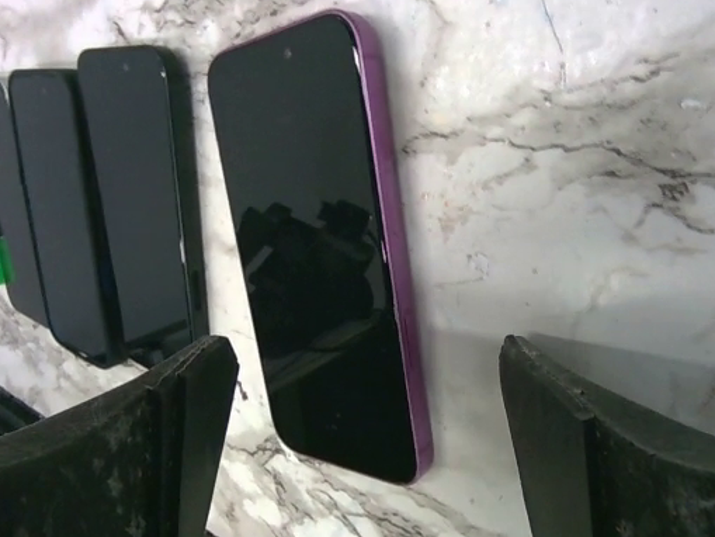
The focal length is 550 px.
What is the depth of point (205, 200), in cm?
22.1
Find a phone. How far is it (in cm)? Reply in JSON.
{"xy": [302, 125], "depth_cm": 16.5}
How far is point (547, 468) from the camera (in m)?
0.107
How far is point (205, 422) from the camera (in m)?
0.124
